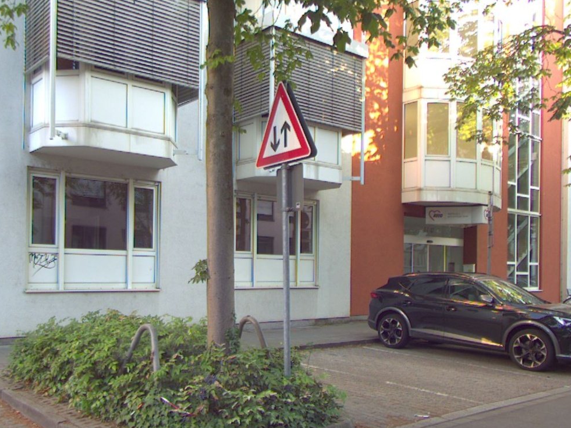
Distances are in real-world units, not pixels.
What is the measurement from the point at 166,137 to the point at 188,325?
5.33 metres

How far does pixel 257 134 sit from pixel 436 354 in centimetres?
664

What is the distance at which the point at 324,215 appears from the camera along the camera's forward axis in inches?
591

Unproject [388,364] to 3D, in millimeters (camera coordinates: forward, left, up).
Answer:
(9193, -1600, -2297)

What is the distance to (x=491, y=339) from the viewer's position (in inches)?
411

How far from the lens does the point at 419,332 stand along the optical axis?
37.2 ft

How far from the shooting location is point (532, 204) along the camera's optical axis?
2421 centimetres

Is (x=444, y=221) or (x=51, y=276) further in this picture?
(x=444, y=221)

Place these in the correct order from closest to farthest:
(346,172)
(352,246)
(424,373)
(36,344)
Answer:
(36,344)
(424,373)
(346,172)
(352,246)

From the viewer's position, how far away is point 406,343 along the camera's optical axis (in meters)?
11.9

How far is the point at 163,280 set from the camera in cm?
1147

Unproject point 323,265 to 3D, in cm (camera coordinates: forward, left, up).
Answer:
(1488, -94, -127)

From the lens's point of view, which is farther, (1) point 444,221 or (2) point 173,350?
(1) point 444,221

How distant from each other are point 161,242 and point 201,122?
6.43 meters

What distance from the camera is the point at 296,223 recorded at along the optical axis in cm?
1440

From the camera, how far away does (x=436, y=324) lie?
36.6 ft

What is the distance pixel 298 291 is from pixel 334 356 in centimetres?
440

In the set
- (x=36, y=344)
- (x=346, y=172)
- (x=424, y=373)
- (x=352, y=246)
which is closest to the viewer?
(x=36, y=344)

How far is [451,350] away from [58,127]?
8127 millimetres

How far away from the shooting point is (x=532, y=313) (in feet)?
32.5

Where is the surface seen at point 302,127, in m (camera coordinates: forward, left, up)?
(5.31, -0.14, 0.74)

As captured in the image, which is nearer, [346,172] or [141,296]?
[141,296]

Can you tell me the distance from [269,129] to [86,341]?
9.06 ft
